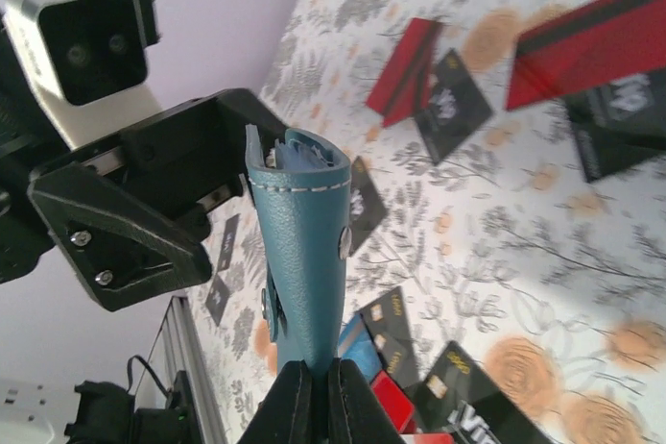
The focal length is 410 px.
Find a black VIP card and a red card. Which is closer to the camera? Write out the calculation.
Black VIP card: pixel (458, 111), depth ≈ 29.0 cm
Red card: pixel (616, 38), depth ≈ 20.7 cm
Compare the depths: 20.7 < 29.0
Closer to the camera: red card
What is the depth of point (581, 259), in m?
0.19
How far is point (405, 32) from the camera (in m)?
0.37
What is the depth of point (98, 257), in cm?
17.6
